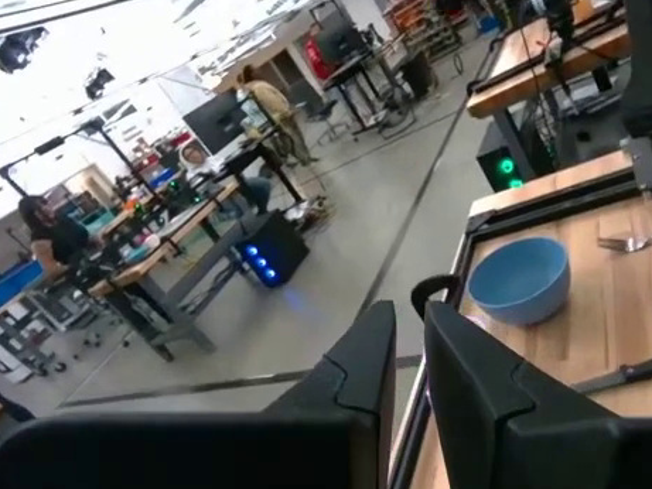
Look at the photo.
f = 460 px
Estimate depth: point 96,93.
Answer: 15.9 ft.
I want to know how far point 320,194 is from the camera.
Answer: 16.6 ft.
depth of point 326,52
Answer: 17.7 ft.
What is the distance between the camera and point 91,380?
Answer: 14.7 ft.
